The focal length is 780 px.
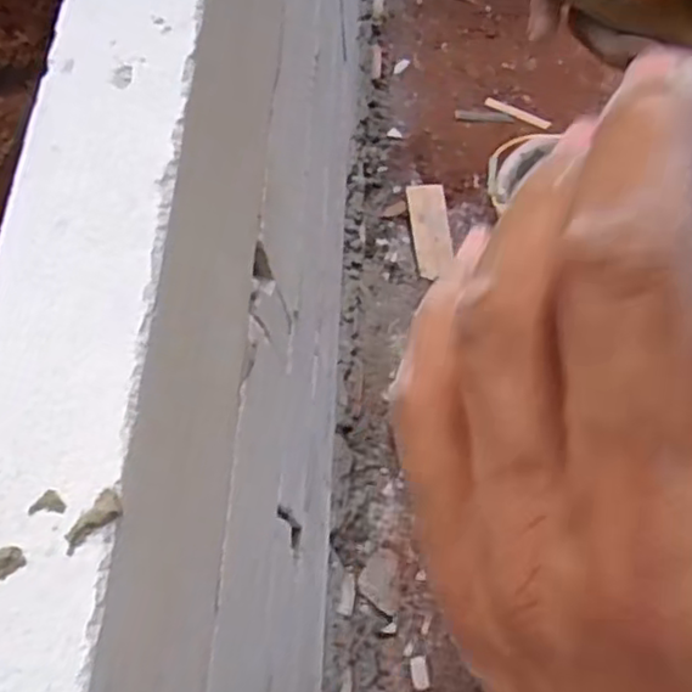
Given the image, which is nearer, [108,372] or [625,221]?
[625,221]

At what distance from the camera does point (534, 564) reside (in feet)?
0.437

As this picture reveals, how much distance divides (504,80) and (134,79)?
58.47 inches

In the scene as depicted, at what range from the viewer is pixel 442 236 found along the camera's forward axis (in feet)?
5.163

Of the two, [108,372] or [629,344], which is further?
[108,372]

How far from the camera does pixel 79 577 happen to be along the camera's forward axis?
0.325 m

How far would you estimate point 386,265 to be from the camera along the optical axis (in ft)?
5.140

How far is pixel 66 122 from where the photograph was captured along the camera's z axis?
0.389m

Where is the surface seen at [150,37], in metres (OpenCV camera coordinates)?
(-0.102, -0.163, 0.404)

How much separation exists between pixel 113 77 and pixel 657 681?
0.374 meters

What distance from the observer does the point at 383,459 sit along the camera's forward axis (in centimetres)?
143.3

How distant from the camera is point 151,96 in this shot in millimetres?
393

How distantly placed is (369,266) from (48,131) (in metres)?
1.172

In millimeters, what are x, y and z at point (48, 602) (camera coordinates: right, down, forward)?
(-109, 92, 324)

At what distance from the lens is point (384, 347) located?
149.5 centimetres

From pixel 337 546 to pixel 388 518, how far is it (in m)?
0.102

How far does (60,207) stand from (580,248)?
313 millimetres

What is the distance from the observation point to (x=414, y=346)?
0.163 metres

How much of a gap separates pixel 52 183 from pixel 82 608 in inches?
7.41

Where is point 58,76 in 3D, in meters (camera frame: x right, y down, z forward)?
(-0.145, -0.139, 0.400)
